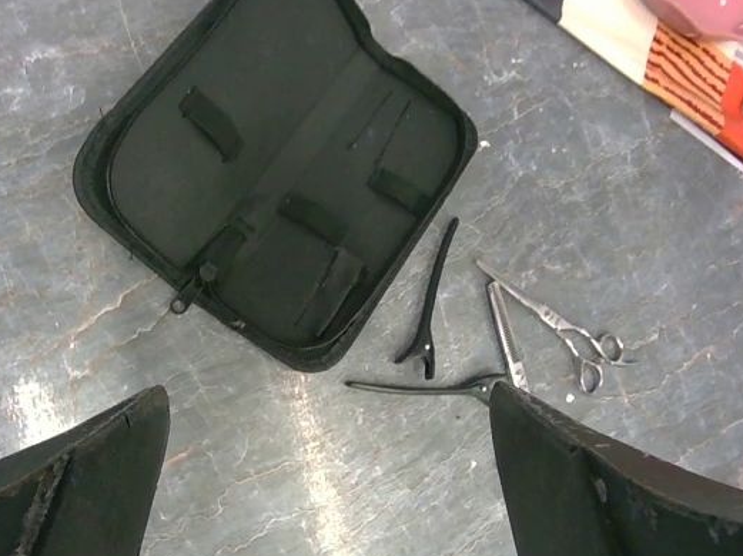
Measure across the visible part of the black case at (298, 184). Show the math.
True span ≈ 18.0 cm
Endpoints: (160, 58), (395, 272)
Apparent span = √((395 - 160)² + (272 - 58)²) = 318 px
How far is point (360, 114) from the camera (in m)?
0.373
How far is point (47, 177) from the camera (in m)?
0.312
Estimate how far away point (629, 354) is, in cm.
45.2
